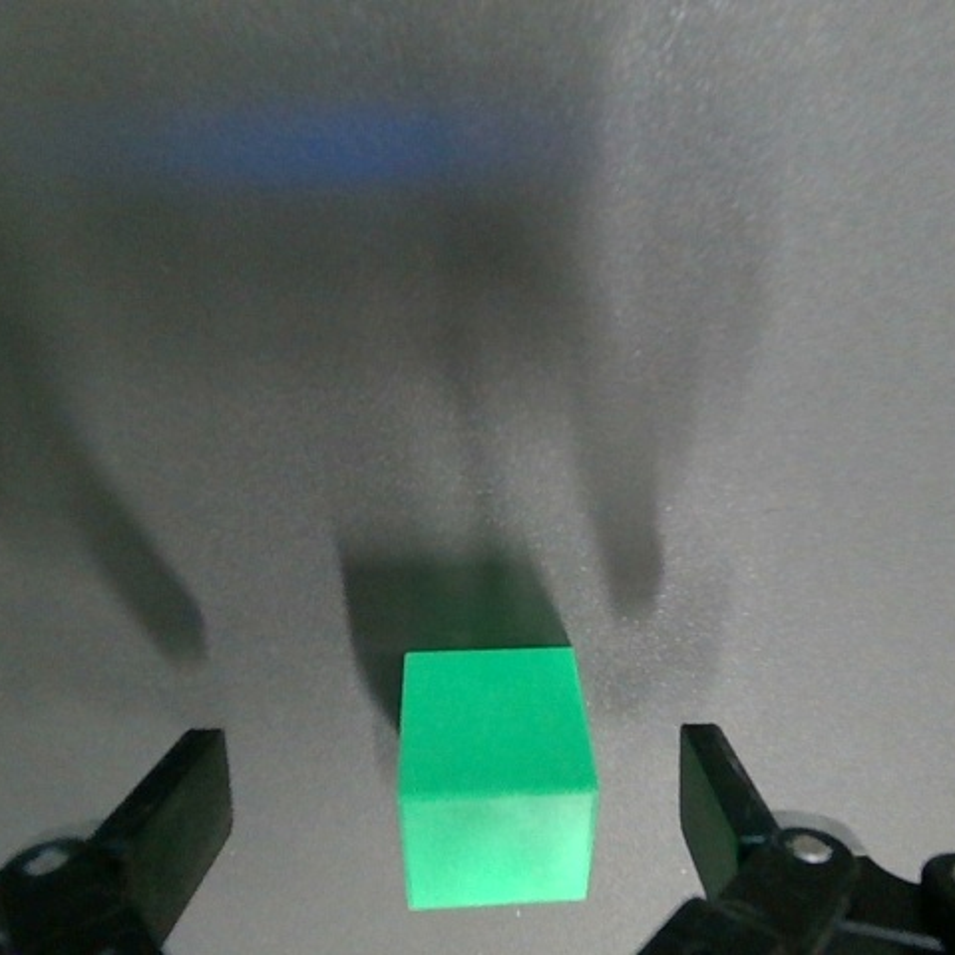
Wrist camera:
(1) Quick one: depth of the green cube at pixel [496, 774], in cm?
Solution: 12.9cm
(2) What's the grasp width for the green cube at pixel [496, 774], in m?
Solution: 0.033m
